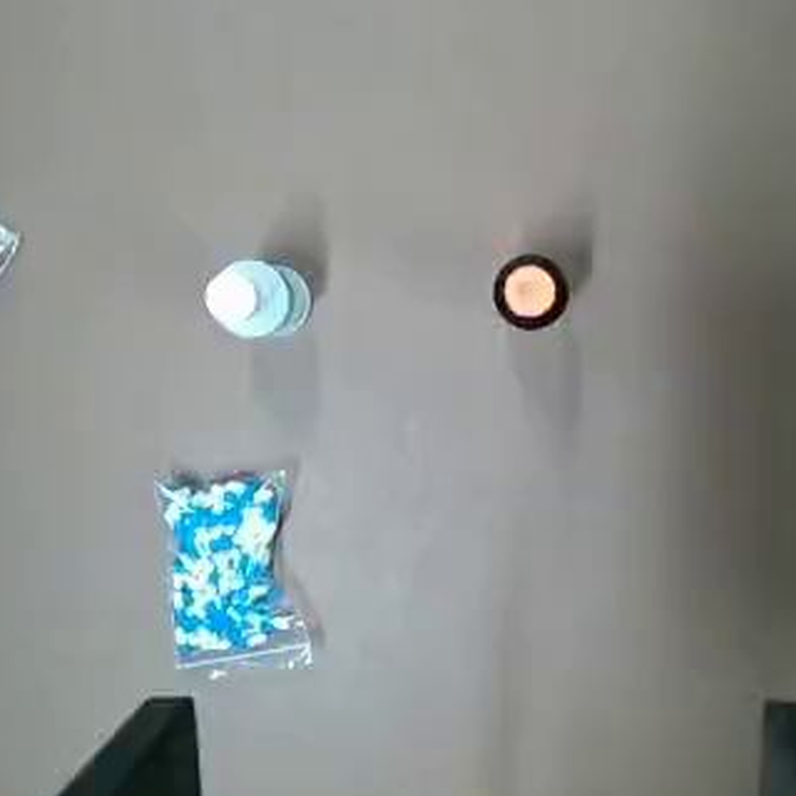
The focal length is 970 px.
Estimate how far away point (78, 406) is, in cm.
65.1
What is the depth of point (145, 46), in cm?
63.0
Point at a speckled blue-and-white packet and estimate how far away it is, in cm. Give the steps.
Position in the image: (237, 615)
Endpoints: (225, 480), (244, 665)
Size in the image = sqrt((244 - 225)^2 + (665 - 480)^2) = 186 px
Actual size ≈ 13.0 cm
Depth = focal length * actual size / size in the image = 970 * 13.0 / 186 = 67.8 cm
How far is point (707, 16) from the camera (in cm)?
62.6
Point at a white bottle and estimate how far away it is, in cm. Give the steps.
Position in the image: (252, 297)
Endpoints: (257, 262), (257, 337)
Size in the image = 337 - 262 = 75 px
Actual size ≈ 4.4 cm
Depth = focal length * actual size / size in the image = 970 * 4.4 / 75 = 56.9 cm
